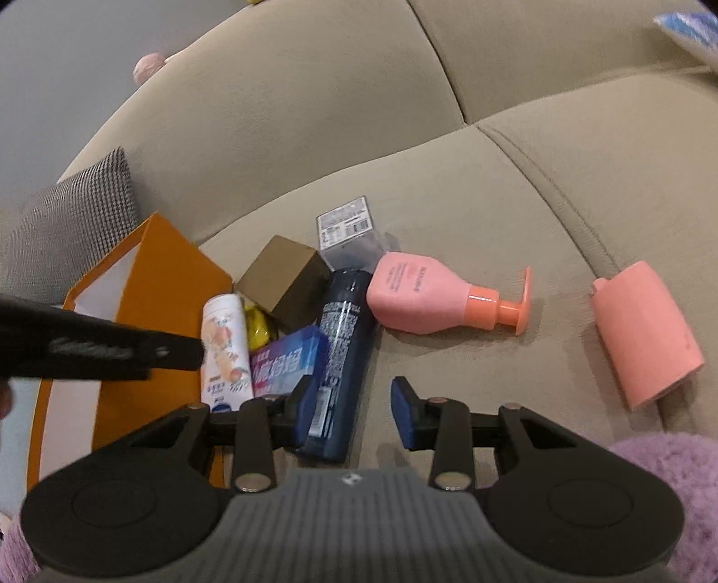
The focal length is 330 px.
point 529,152 camera range:
31.8 centimetres.
direct distance the dark can at 342,356–point 387,142:
37.4 centimetres.
distance camera to the dark can at 342,356:
22.2 centimetres.
depth of point 335,440:
19.6 centimetres.
point 568,228 observed depth:
24.6 centimetres.
point 417,533 vs point 387,142 closest:
Point 417,533.
viewer distance to point 228,232:
50.2 centimetres.
